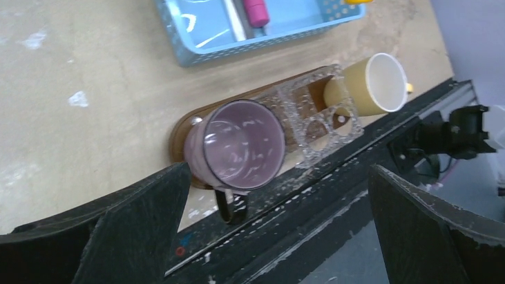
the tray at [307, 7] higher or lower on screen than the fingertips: higher
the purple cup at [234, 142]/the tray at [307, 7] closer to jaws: purple cup
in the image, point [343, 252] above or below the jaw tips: below
